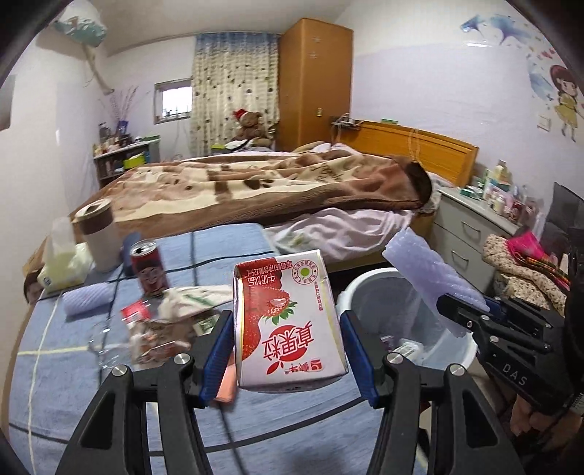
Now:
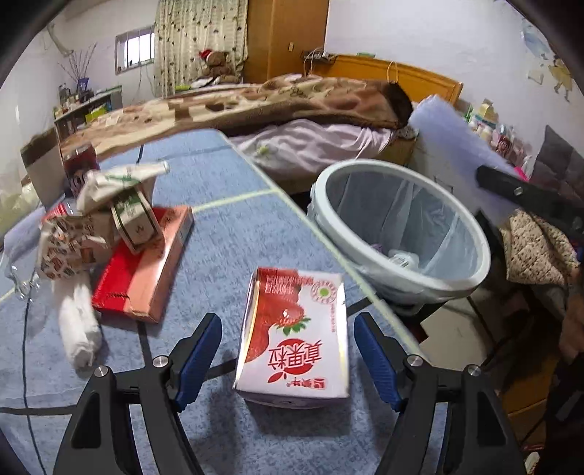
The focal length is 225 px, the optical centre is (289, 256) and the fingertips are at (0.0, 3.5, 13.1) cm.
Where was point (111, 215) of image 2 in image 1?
[190, 325]
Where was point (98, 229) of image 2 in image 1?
[177, 331]
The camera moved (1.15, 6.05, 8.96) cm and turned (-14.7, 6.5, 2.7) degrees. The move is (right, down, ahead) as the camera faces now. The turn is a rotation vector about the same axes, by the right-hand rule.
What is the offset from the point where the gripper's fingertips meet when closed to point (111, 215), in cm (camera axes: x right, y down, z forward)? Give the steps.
Same point in image 1: (190, 325)
Lens distortion: too large to triangulate
Depth ≈ 13.6 cm
Right of the camera ≈ -14.3 cm
Down from the camera ≈ -3.3 cm
Offset = (right, down, depth) − fingertips = (-14.3, -3.3, 13.6) − (0.0, 3.5, 13.1) = (-14.3, -6.8, 0.5) cm
Between the fingers? no
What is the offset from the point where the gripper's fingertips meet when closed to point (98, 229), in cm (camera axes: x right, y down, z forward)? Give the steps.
Same point in image 1: (177, 331)
Lens distortion: too large to triangulate
Depth ≈ 13.0 cm
Right of the camera ≈ -15.2 cm
Down from the camera ≈ -2.1 cm
Offset = (right, down, depth) − fingertips = (-15.2, -2.1, 13.0) − (0.0, 3.5, 13.1) = (-15.2, -5.6, -0.1) cm
Between the fingers? no
